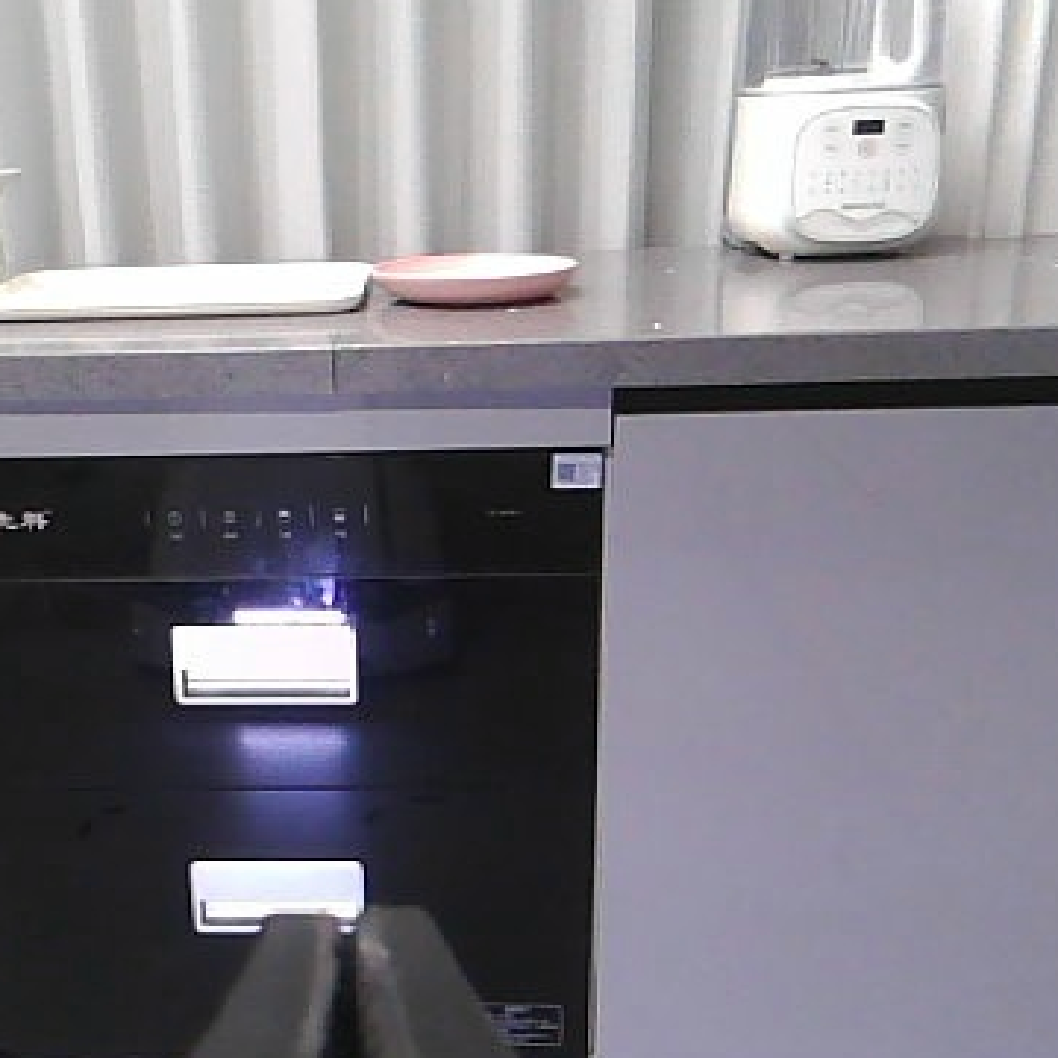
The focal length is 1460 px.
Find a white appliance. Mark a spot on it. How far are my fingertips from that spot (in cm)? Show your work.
Where the fingertips would meet: pixel (350, 1022), depth ≈ 12.0 cm
White appliance: pixel (836, 142), depth ≈ 146.9 cm
Ahead = object depth - fingertip depth = 146.9 - 12.0 = 134.9 cm
Right of the fingertips ≈ 48.5 cm
Down from the fingertips ≈ -54.4 cm
Total distance = √(ahead² + right² + down²) = √(134.9² + 48.5² + (-54.4)²) = 153.3 cm
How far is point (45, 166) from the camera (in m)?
1.783
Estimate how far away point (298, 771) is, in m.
1.322
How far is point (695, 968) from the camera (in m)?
1.370
